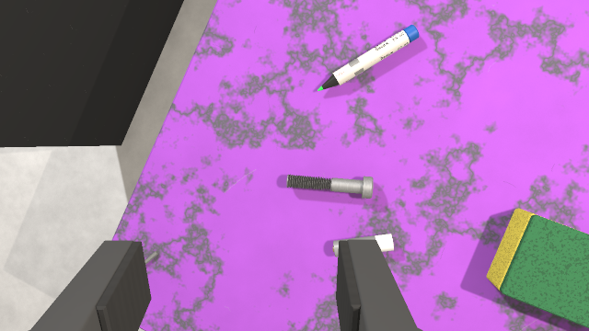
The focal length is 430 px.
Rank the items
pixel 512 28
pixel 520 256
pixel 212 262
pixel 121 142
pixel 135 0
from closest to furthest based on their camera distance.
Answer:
pixel 520 256 < pixel 512 28 < pixel 212 262 < pixel 135 0 < pixel 121 142

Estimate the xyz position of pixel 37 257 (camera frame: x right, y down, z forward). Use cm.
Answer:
(-67.7, 24.3, 112.8)

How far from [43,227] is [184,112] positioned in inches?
37.12

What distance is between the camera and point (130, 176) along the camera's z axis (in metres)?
1.084

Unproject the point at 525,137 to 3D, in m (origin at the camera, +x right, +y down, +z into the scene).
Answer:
(0.191, -0.023, 0.354)

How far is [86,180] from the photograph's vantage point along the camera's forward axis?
109.9 cm

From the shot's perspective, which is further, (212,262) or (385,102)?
(212,262)

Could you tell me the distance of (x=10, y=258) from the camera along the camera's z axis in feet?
3.735

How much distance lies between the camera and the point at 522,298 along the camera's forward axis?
0.324m

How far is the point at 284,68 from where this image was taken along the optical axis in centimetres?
37.6

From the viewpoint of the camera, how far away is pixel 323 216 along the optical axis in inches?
14.90

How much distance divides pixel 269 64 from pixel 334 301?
21.7 cm

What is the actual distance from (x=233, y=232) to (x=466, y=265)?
20.5cm

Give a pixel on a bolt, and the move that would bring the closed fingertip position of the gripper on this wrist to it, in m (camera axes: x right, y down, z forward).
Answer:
(333,184), offset (0.044, -0.006, 0.272)

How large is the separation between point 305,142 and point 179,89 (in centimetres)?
12.3

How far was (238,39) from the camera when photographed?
379mm

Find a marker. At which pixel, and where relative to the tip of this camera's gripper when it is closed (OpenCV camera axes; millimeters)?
(372, 57), offset (75, -111, 265)

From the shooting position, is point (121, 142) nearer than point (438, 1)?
No

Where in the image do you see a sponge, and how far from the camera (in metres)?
[544,266], 0.321 metres

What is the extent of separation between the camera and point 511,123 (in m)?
0.355
